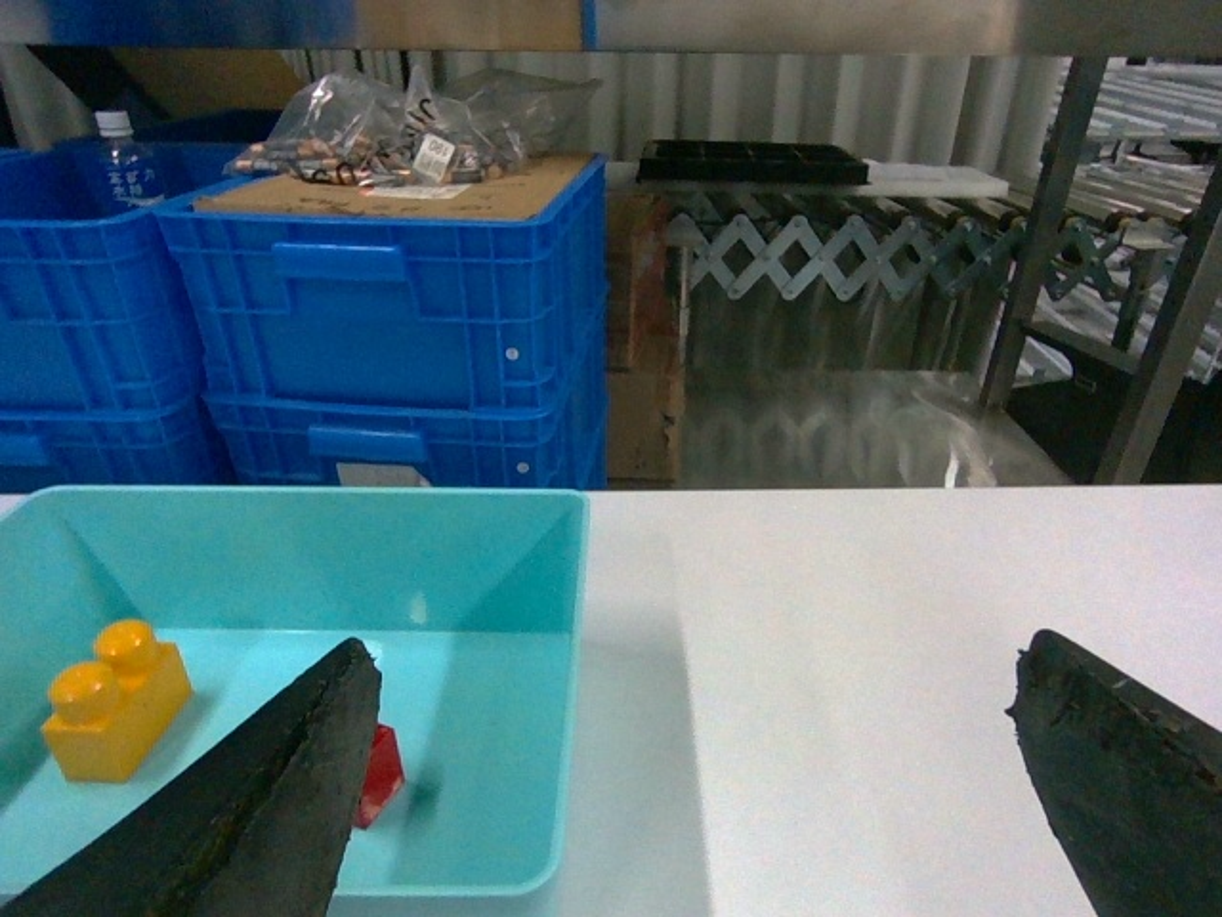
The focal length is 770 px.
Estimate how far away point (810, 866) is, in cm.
35.6
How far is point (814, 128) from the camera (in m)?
2.015
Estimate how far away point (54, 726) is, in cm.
36.2
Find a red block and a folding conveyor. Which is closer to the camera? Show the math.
Red block: pixel (384, 774), depth ≈ 36.3 cm
Folding conveyor: pixel (860, 251), depth ≈ 151.4 cm
Comparison: 36.3 < 151.4
Closer to the camera: red block
